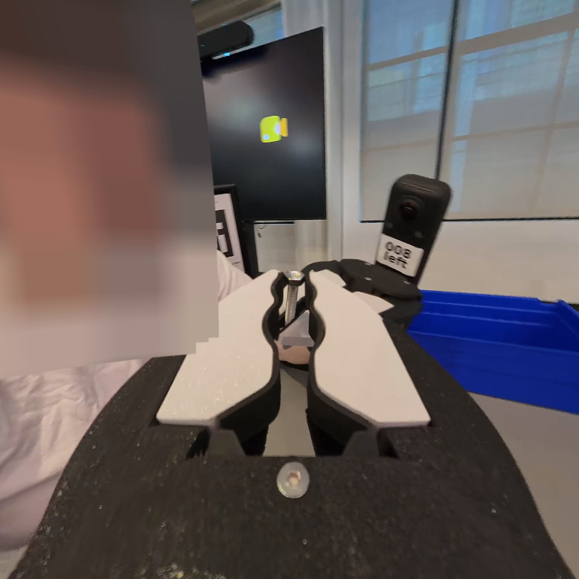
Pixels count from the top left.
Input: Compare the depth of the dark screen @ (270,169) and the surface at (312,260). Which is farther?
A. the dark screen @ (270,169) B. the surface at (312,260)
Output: B
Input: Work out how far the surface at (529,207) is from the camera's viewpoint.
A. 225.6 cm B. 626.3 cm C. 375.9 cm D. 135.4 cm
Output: A
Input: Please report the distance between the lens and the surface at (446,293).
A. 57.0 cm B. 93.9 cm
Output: A
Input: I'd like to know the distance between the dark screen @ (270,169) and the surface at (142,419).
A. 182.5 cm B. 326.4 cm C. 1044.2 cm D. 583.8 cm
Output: A
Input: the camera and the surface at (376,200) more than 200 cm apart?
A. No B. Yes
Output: B
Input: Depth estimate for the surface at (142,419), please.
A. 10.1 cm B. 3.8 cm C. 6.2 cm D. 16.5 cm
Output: C
